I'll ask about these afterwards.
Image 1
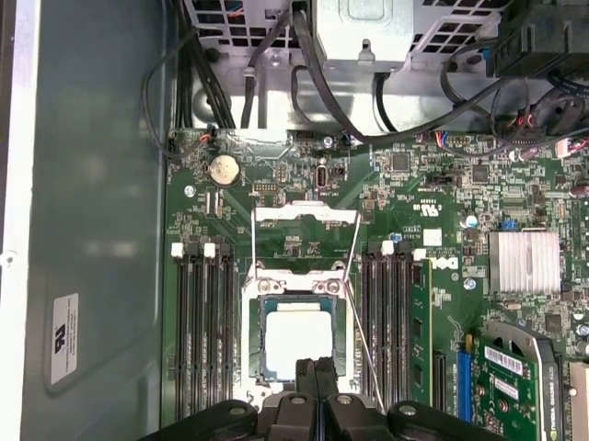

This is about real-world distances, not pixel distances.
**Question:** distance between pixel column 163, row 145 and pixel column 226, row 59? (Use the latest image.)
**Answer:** 85 mm

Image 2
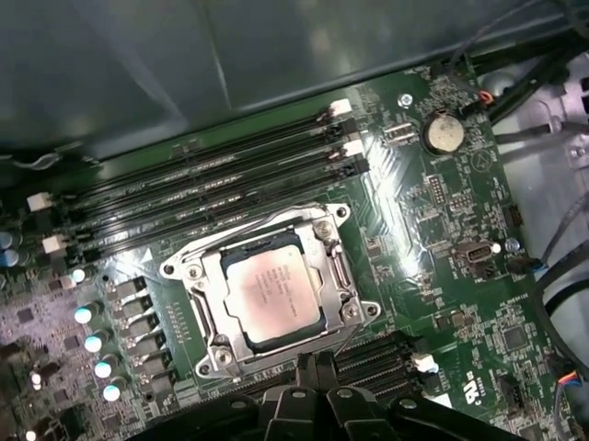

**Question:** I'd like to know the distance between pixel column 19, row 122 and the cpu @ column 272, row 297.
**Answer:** 127 mm

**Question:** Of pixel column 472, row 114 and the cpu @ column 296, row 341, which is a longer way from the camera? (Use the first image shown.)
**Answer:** pixel column 472, row 114

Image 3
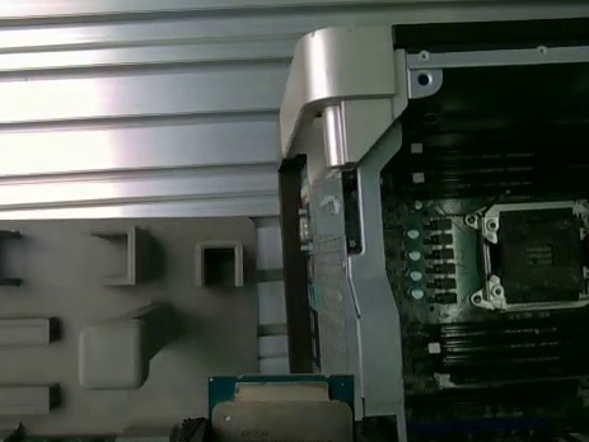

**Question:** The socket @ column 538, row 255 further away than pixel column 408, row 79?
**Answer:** yep

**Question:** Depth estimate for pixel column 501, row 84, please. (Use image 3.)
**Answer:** 250 mm

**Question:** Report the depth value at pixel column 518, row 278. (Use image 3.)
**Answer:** 365 mm

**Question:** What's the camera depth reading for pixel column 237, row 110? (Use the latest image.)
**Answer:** 376 mm

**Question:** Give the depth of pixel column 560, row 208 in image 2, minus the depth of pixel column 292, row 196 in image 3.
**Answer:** -132 mm

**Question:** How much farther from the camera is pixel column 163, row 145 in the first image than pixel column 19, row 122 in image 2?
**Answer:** 123 mm

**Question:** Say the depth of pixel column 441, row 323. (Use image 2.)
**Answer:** 203 mm

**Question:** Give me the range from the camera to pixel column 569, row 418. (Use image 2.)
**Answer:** 214 mm

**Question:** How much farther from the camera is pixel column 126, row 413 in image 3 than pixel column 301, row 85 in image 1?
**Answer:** 70 mm

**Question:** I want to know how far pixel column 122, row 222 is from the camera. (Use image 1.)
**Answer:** 186 mm

